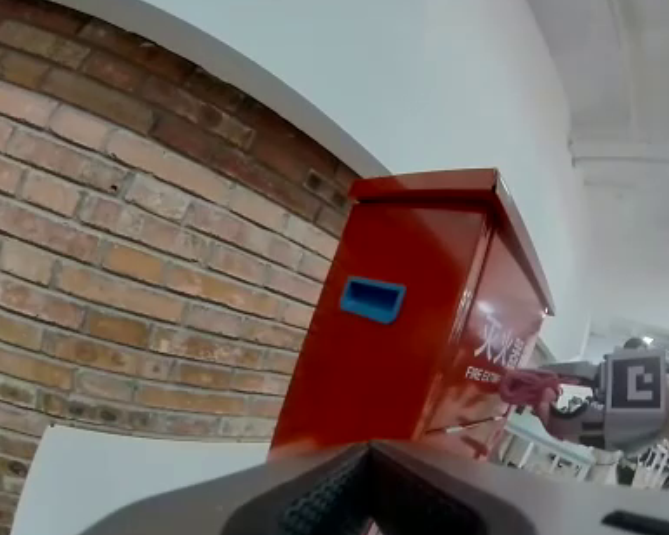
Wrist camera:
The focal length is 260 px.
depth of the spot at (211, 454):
17.7 in
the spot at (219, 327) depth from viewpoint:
19.6 in
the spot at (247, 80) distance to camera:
15.8 in
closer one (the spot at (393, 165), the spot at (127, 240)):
the spot at (127, 240)
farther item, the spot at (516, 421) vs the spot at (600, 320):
the spot at (600, 320)
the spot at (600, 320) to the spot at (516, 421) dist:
81.9 in
